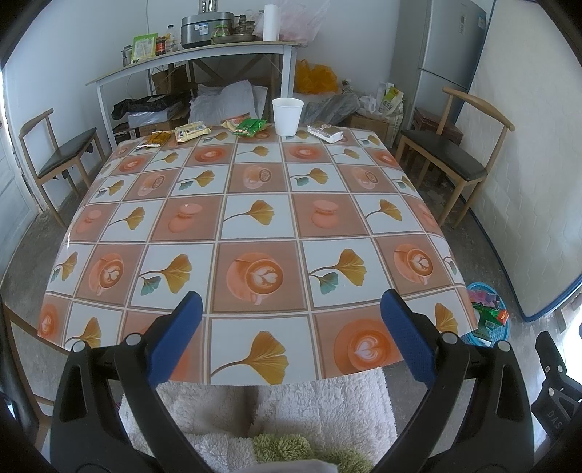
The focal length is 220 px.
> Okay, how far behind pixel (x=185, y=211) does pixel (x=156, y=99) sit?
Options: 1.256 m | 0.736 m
0.736 m
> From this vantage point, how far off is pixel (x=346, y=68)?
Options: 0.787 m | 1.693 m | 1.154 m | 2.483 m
1.693 m
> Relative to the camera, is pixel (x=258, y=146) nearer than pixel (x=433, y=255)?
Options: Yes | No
No
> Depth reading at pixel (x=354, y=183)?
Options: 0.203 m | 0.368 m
0.368 m
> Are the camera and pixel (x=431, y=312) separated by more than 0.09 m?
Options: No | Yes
Yes
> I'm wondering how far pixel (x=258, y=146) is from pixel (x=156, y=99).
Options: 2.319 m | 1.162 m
1.162 m
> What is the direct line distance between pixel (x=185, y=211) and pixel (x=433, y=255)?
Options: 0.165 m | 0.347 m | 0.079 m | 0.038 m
0.347 m
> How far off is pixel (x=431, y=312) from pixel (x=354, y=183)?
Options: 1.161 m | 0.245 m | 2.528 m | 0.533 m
0.245 m
